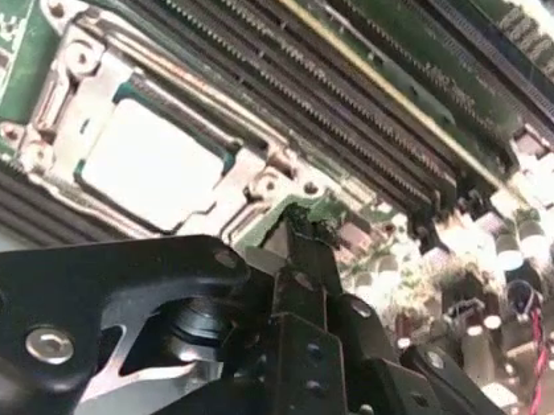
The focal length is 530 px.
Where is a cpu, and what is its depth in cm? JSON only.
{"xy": [148, 164], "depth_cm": 17.6}
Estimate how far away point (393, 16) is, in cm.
13.4
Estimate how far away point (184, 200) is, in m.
0.18
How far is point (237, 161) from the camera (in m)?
0.17
